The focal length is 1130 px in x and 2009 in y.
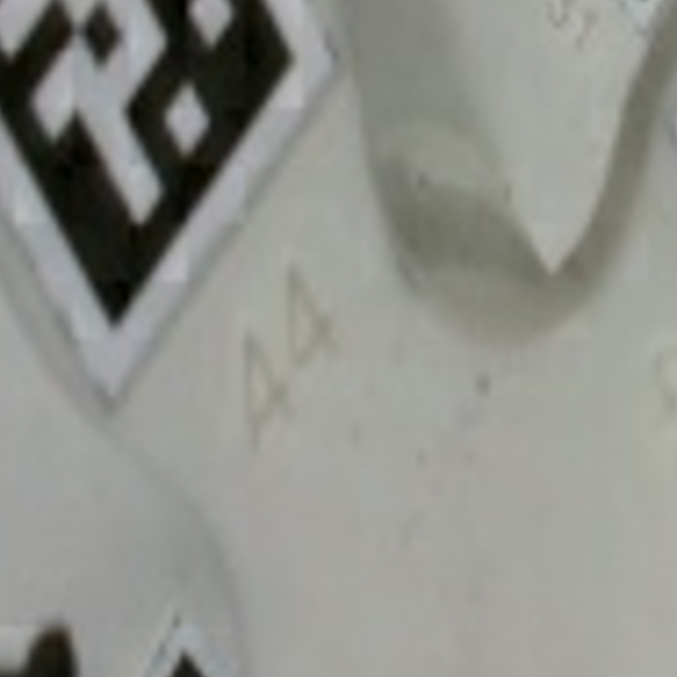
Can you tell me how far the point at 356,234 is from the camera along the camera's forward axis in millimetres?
95

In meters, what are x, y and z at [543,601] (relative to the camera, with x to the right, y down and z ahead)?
(0.018, 0.013, 0.098)

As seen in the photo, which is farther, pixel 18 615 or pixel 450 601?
pixel 18 615

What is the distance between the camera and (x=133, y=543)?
8.36 inches

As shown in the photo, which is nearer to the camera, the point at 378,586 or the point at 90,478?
the point at 378,586

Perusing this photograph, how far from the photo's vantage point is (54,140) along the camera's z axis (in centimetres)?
9.5

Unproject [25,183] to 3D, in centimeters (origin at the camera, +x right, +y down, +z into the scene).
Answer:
(-2.5, -0.7, 9.6)

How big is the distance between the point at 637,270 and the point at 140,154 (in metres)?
0.042

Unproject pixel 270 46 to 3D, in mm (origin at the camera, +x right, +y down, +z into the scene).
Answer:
(-6, -13, 94)

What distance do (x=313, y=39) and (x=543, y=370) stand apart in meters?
0.025

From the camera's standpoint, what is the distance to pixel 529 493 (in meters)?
0.097

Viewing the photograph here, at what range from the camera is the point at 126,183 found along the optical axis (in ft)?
0.313

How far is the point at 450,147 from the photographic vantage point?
204 millimetres

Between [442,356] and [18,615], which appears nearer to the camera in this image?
[442,356]

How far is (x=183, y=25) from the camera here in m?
0.094

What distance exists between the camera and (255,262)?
0.314 feet

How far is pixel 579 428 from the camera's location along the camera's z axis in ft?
0.317

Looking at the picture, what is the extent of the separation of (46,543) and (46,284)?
0.121 metres

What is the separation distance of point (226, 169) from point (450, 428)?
0.073 feet
